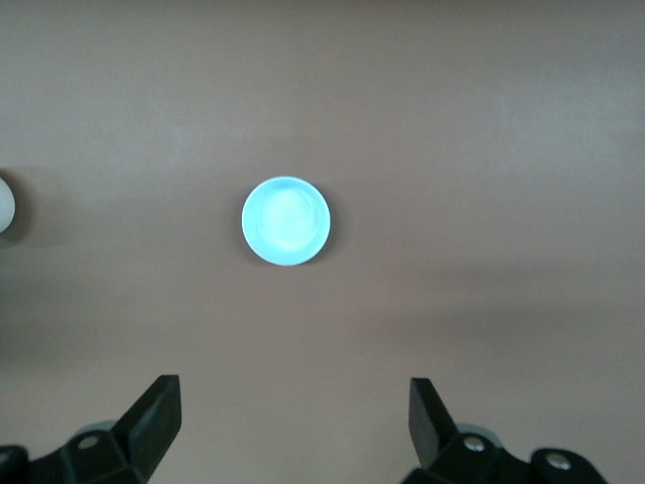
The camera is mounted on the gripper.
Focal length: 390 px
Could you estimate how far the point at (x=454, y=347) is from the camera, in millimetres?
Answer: From where the picture was taken, the point at (x=454, y=347) is about 590 mm away.
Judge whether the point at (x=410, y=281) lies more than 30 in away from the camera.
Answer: No
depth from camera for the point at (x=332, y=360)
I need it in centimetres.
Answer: From where the picture was taken, the point at (x=332, y=360) is about 59.5 cm away.
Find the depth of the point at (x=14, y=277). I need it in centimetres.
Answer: The estimated depth of the point at (x=14, y=277) from the camera is 57.9 cm.
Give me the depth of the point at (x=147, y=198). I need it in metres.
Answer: From where the picture was taken, the point at (x=147, y=198) is about 0.564 m away.
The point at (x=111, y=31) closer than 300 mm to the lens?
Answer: No
